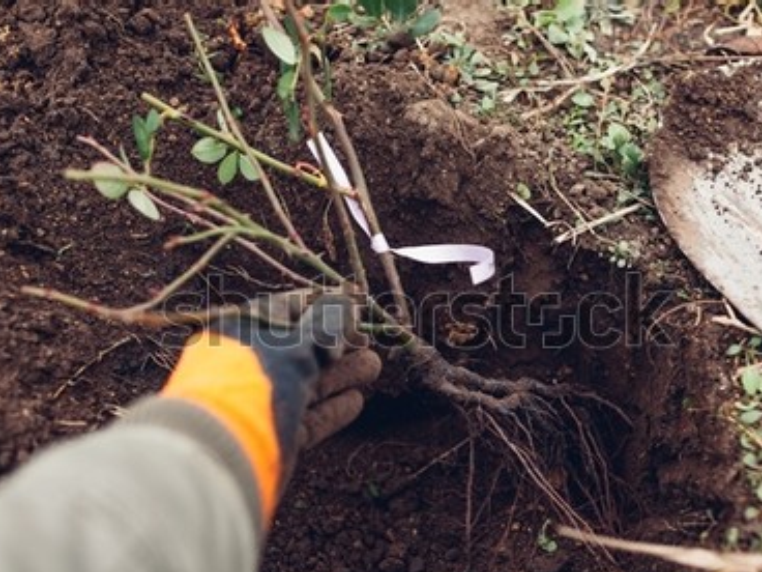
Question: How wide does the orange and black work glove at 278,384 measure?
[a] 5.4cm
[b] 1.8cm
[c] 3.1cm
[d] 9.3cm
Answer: d

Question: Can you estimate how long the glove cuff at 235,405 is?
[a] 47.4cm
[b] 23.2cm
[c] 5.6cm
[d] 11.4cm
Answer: d

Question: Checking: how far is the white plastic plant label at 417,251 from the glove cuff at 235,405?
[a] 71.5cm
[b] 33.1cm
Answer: b

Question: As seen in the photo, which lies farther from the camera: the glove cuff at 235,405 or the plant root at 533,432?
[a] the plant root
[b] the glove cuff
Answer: a

